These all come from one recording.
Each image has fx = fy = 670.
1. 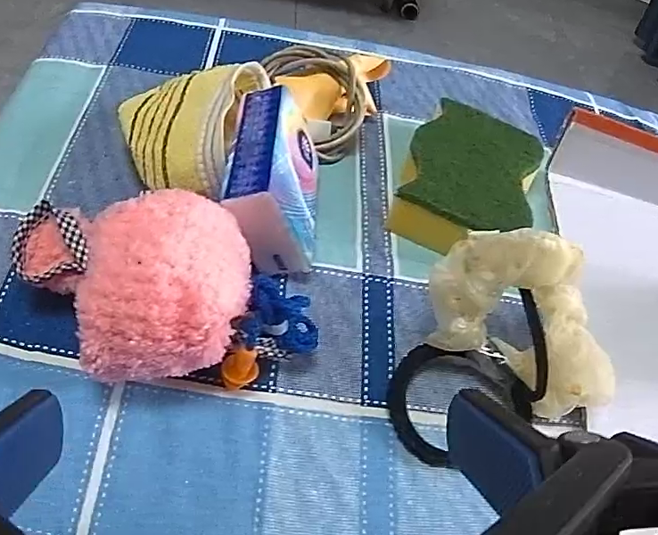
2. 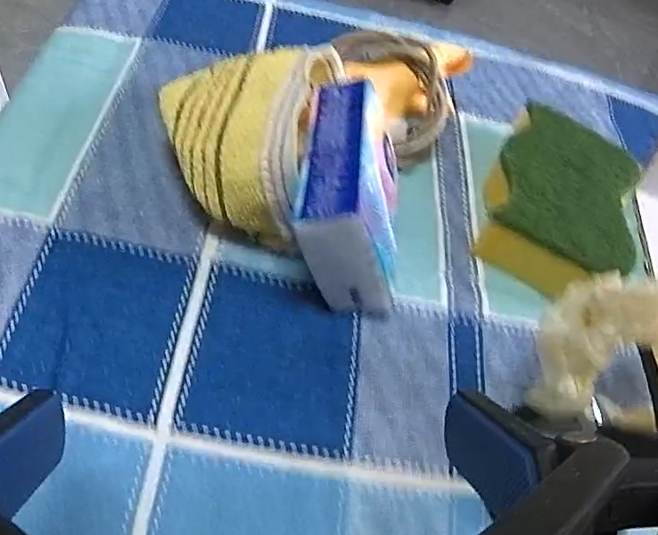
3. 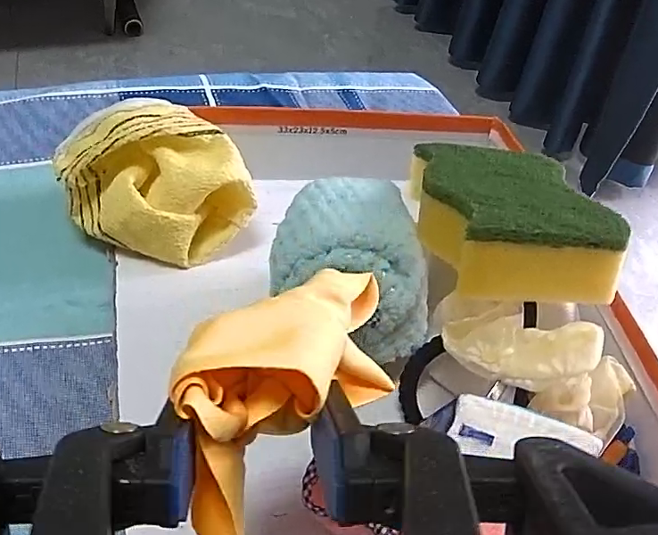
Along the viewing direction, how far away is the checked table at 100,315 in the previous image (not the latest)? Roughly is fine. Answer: Roughly 22 centimeters from the viewpoint.
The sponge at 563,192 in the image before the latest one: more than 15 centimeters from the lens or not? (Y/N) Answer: Y.
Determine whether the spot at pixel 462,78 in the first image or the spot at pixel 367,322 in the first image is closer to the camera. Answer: The spot at pixel 367,322 in the first image is the nearer one.
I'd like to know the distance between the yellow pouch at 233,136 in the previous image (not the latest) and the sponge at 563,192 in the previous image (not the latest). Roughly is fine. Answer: I get 15 centimeters.
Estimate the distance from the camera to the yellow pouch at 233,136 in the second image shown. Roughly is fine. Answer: Around 24 centimeters.
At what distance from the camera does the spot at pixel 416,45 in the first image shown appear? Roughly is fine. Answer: It's about 129 centimeters away.
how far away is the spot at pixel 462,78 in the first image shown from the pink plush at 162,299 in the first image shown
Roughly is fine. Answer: Looks like 33 centimeters.
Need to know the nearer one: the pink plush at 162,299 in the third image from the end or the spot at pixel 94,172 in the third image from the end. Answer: Closer: the pink plush at 162,299 in the third image from the end
